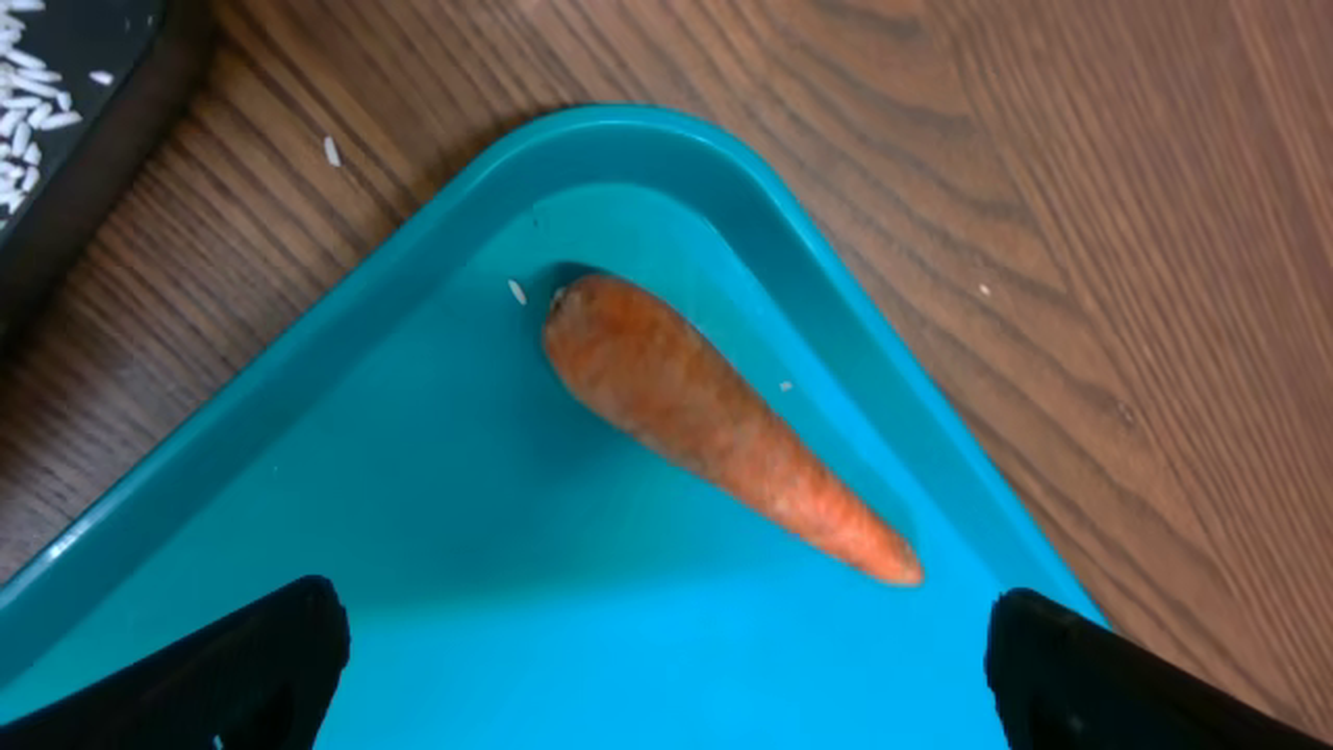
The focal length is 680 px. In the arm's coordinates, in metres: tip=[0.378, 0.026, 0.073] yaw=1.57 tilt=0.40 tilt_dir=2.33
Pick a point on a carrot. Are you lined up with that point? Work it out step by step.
Carrot: pixel (640, 367)
Going straight down, the gripper lands at: (571, 455)
Offset right in the picture ≈ 0.010 m
Offset up in the picture ≈ 0.027 m
Picture right, in the arm's axes = (cos(yaw), sin(yaw)) = (cos(1.57), sin(1.57)) = (0.001, 1.000)
Picture up, in the arm's axes = (-sin(yaw), cos(yaw)) = (-1.000, 0.001)
Move = offset right * picture right + offset up * picture up = 0.010 * (0.001, 1.000) + 0.027 * (-1.000, 0.001) = (-0.027, 0.010) m
Goal = tip + move = (0.378, 0.026) + (-0.027, 0.010) = (0.351, 0.036) m
Distance to move = sqrt((-0.027)^2 + 0.010^2) = 0.029 m
Lined up (within 0.02 m)? 0.029 >= 0.02, so no
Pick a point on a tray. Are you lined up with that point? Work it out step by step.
Tray: pixel (590, 611)
Going straight down, the gripper lands at: (571, 455)
Offset right in the picture ≈ 0.004 m
Offset up in the picture ≈ -0.044 m
Picture right, in the arm's axes = (cos(yaw), sin(yaw)) = (cos(1.57), sin(1.57)) = (0.001, 1.000)
Picture up, in the arm's axes = (-sin(yaw), cos(yaw)) = (-1.000, 0.001)
Move = offset right * picture right + offset up * picture up = 0.004 * (0.001, 1.000) + (-0.044) * (-1.000, 0.001) = (0.044, 0.004) m
Goal = tip + move = (0.378, 0.026) + (0.044, 0.004) = (0.422, 0.030) m
Distance to move = sqrt(0.044^2 + 0.004^2) = 0.044 m
Lined up (within 0.02 m)? 0.044 >= 0.02, so no
